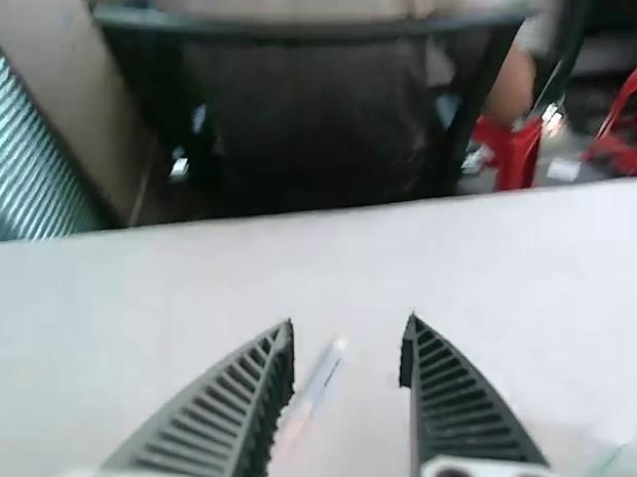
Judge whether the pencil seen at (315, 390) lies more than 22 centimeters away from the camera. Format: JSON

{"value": true}

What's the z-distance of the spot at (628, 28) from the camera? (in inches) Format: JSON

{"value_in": 86.3}

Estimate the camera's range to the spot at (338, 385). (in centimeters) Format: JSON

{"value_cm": 33.5}

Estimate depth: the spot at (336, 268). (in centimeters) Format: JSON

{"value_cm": 42.7}

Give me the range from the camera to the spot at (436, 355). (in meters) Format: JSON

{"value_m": 0.106}

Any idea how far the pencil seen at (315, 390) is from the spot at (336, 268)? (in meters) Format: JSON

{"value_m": 0.130}

